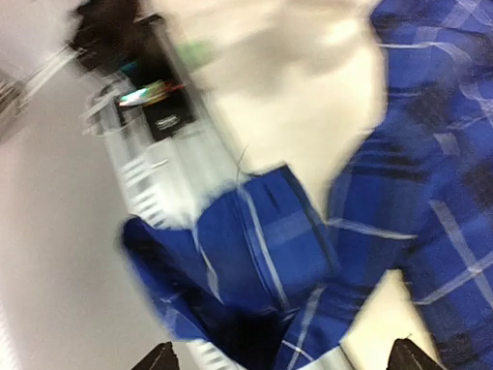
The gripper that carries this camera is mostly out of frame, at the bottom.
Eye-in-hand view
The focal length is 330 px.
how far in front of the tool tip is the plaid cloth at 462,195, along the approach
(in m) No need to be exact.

~0.18 metres.

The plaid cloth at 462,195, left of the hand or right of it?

Right.

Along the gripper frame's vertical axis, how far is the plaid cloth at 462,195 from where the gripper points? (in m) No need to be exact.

0.03 metres down.

